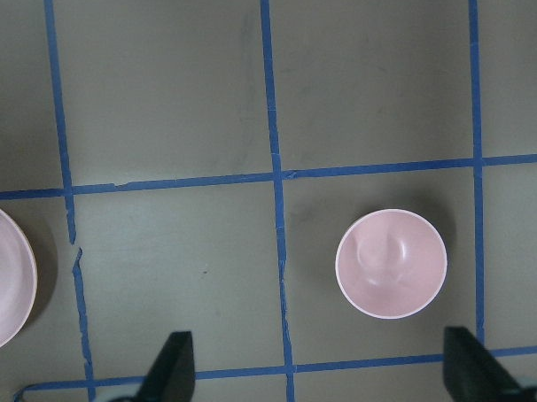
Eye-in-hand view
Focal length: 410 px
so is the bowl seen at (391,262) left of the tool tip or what Nope
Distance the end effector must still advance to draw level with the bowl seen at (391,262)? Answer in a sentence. Measured along the approach axis, the fingertips are short of the bowl seen at (391,262) by 316 millimetres.
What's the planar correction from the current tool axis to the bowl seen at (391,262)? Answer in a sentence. Aligning the claw with the bowl seen at (391,262) in the tool frame takes 109 millimetres to the right and 59 millimetres down.
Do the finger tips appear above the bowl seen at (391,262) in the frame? Nope.
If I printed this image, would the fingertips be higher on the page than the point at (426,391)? Yep.
